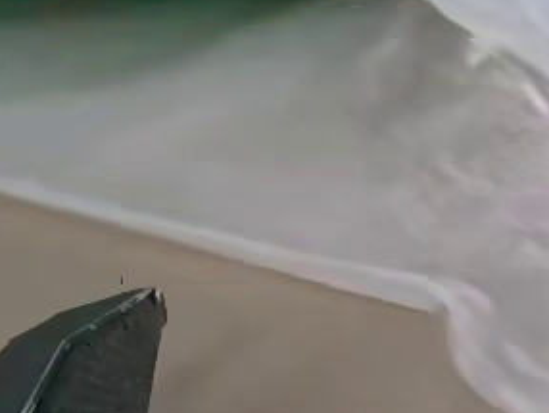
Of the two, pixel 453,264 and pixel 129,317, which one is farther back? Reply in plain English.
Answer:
My answer is pixel 453,264.
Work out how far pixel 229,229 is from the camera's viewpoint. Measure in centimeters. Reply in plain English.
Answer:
Approximately 15.4 cm.
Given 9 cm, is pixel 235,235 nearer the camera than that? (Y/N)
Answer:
N
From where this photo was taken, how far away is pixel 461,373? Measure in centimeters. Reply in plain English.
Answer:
Maybe 13.3 cm.
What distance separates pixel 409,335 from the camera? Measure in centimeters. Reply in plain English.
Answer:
13.9 cm.
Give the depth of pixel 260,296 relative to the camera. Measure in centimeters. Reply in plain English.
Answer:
Maybe 14.3 cm.
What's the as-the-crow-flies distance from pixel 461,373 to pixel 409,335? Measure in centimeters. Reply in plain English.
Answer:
About 1.2 cm, straight-line.
